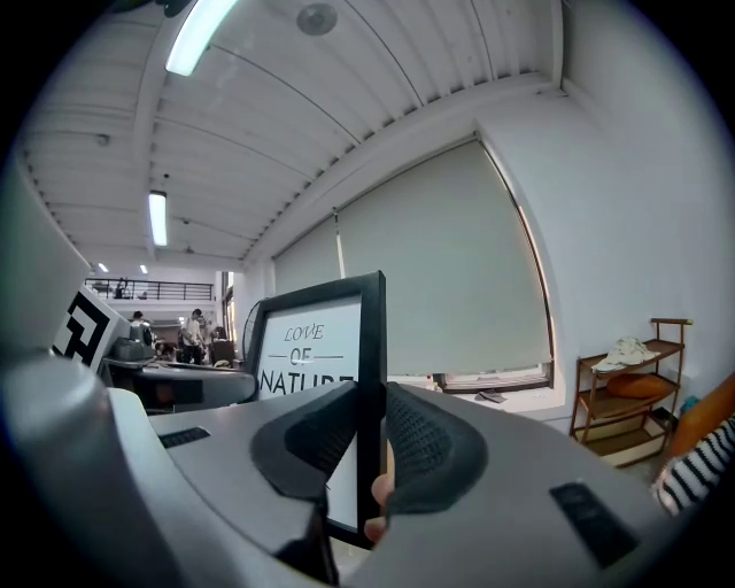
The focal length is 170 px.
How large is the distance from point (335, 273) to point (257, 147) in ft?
6.015

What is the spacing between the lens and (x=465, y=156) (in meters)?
1.368

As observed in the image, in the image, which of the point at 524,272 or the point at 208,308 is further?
the point at 208,308

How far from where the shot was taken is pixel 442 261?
5.039ft

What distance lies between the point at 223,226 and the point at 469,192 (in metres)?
3.815

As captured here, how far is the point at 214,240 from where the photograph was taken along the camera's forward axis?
2794mm

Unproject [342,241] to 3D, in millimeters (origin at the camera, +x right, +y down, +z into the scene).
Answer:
(-360, -701, 2241)

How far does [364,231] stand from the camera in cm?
204.7

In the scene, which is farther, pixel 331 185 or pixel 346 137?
pixel 331 185

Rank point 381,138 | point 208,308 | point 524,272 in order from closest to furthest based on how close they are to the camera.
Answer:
point 524,272 → point 381,138 → point 208,308

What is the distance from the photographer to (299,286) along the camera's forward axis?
9.141 feet

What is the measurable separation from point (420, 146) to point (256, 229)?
3076 mm

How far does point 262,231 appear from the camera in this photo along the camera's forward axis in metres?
3.000

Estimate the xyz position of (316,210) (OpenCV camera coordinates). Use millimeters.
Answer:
(-781, -1224, 2337)

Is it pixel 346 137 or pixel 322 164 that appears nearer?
pixel 346 137

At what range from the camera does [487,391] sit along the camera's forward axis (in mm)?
1280

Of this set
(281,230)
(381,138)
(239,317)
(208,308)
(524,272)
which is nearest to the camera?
(524,272)

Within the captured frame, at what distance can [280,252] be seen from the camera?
10.505 ft

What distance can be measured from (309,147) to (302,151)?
0.094 metres

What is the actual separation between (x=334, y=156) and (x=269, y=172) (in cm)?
88.0

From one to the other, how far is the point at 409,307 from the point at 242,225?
10.606ft

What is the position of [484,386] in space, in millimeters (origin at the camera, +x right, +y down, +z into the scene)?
(1054, 851, 1328)

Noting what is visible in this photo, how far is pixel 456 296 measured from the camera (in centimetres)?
146.0
